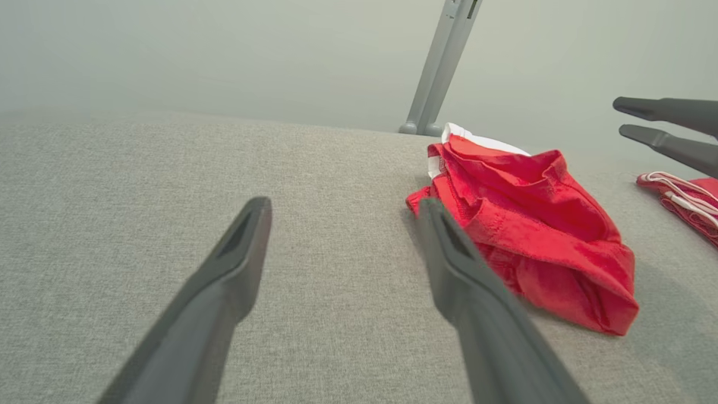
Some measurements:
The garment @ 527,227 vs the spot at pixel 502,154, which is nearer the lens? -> garment @ 527,227
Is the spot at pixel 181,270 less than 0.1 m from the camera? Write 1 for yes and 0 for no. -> 0
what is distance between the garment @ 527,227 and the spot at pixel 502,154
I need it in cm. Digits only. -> 7.8
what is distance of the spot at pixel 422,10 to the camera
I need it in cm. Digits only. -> 67.6
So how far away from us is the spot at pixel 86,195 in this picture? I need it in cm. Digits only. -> 29.2
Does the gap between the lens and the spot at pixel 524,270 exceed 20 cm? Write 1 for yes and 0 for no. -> 1
